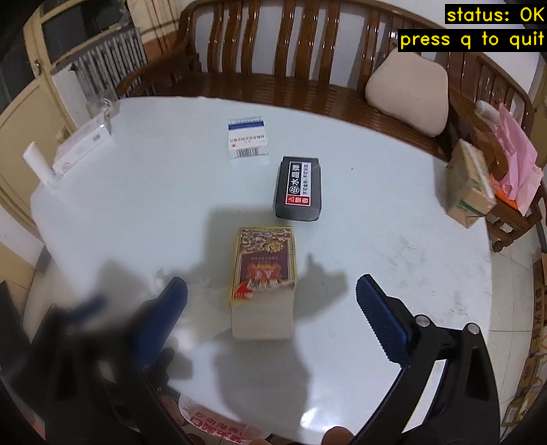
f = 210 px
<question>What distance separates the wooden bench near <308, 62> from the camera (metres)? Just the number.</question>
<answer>0.884</answer>
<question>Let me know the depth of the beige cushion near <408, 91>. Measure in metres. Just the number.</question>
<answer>0.665</answer>
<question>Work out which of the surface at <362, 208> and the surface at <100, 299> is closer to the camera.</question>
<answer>surface at <100, 299></answer>
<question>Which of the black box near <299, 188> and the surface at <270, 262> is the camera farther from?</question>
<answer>black box near <299, 188></answer>
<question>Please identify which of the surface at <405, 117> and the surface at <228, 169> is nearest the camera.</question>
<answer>surface at <228, 169></answer>
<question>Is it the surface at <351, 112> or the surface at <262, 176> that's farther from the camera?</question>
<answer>surface at <351, 112></answer>
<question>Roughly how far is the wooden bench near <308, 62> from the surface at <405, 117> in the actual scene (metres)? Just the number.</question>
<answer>0.577</answer>
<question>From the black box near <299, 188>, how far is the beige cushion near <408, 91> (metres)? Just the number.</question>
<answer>0.894</answer>
